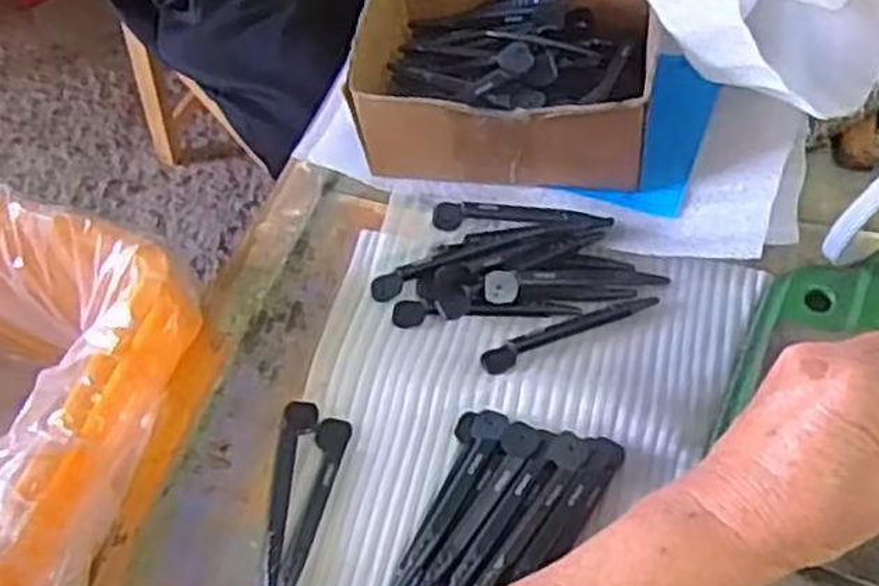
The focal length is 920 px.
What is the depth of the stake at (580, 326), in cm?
48.6
